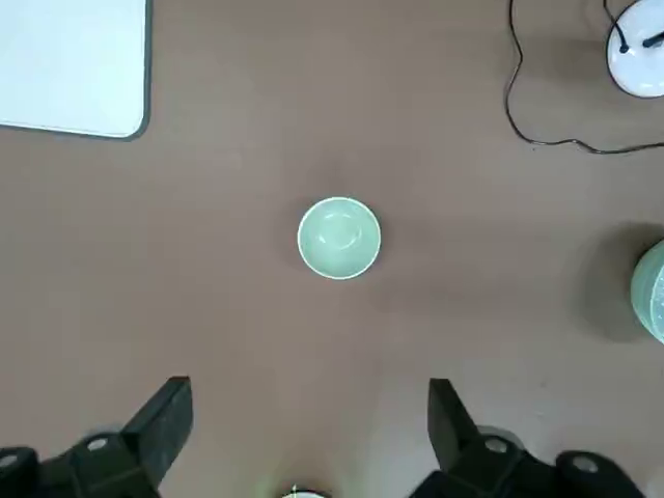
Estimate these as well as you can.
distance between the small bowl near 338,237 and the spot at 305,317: 0.15 m
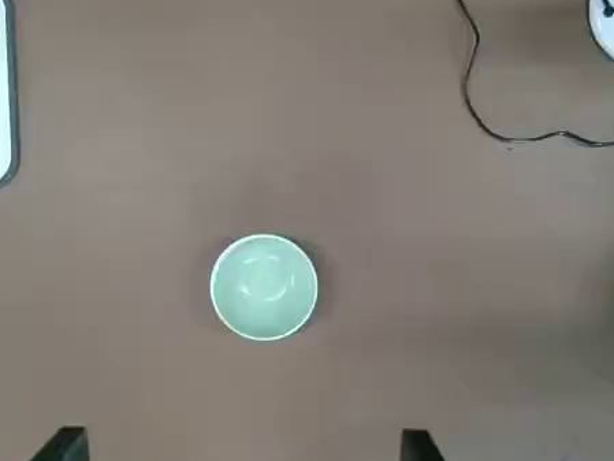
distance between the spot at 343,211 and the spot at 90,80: 0.34 m
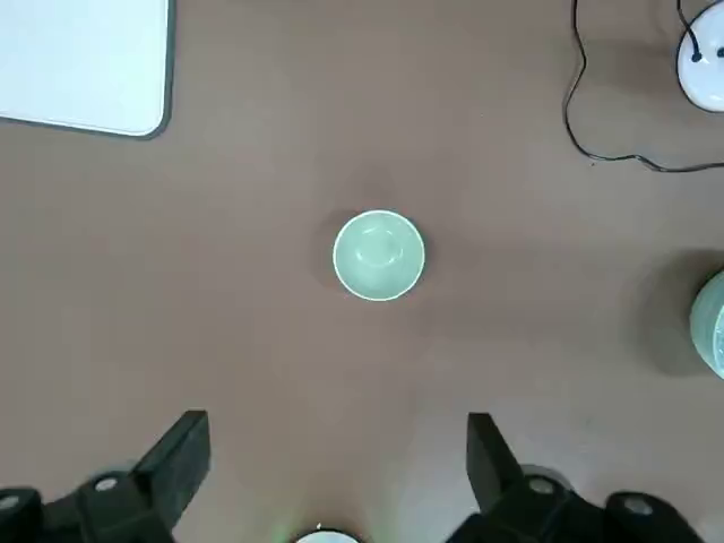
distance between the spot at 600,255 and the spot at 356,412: 0.43 m
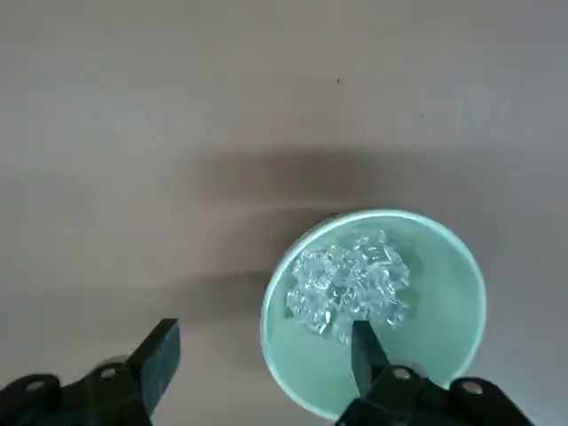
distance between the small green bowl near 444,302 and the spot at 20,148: 0.26 m
